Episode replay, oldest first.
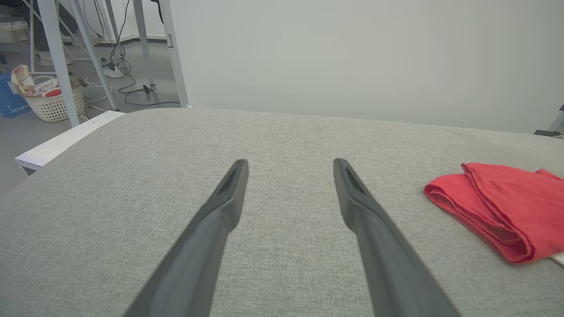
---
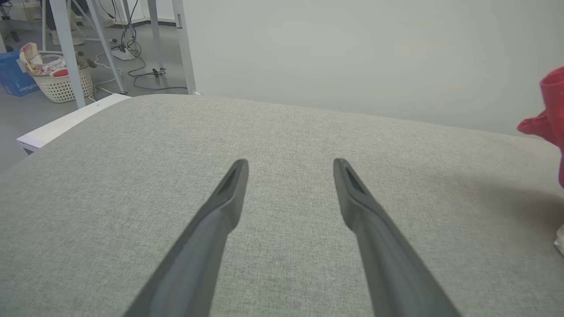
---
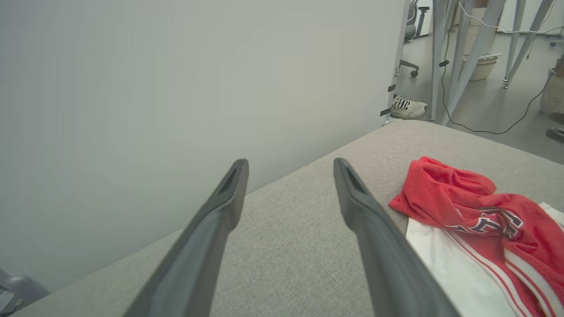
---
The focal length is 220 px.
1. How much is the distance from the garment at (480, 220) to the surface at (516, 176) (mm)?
220
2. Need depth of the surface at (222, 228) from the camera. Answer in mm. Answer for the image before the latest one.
74
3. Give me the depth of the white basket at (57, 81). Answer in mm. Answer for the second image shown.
961
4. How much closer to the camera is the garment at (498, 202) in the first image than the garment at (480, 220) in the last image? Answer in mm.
35
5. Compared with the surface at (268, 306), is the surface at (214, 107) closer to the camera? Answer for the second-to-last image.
no
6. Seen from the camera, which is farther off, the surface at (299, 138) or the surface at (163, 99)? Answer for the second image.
surface at (163, 99)
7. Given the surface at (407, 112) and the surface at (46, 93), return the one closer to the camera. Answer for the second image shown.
surface at (407, 112)
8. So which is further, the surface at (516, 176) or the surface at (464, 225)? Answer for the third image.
surface at (516, 176)
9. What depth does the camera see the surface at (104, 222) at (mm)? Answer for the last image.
479
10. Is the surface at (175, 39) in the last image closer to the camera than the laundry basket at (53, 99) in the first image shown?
yes
